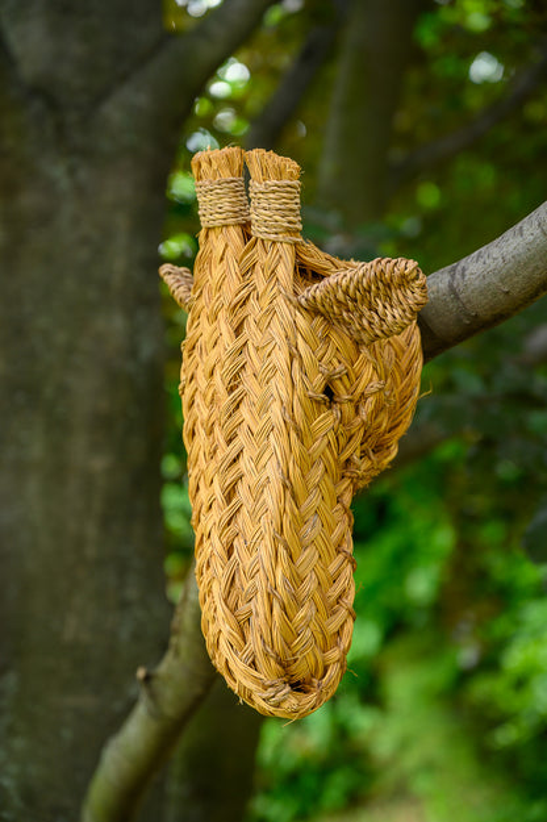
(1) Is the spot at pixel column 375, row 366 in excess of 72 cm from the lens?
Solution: Yes.
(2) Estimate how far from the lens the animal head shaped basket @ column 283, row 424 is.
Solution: Approximately 89.5 cm.
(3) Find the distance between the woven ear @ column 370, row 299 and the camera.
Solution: Approximately 89.2 cm.
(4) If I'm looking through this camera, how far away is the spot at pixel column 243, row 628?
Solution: Approximately 88.8 cm.
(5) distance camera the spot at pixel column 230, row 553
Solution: Approximately 90.3 cm.
